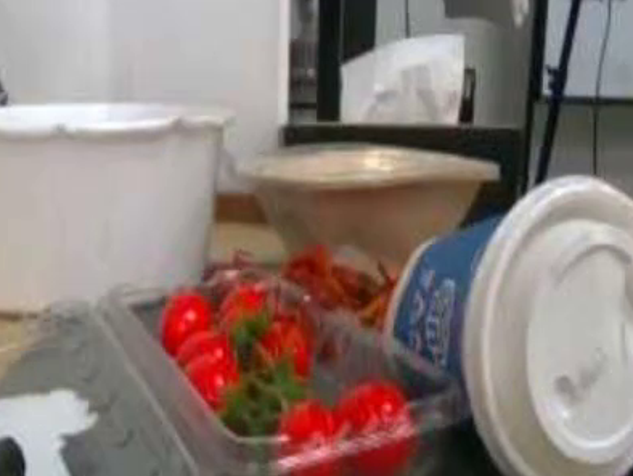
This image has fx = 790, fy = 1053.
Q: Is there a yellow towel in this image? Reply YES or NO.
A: NO.
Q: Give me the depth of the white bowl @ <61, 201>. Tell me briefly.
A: Depth: 459 mm.
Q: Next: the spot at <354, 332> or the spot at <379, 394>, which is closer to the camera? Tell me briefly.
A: The spot at <379, 394>, I think.
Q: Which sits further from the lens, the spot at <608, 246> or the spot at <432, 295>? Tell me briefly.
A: The spot at <432, 295> is the more distant one.
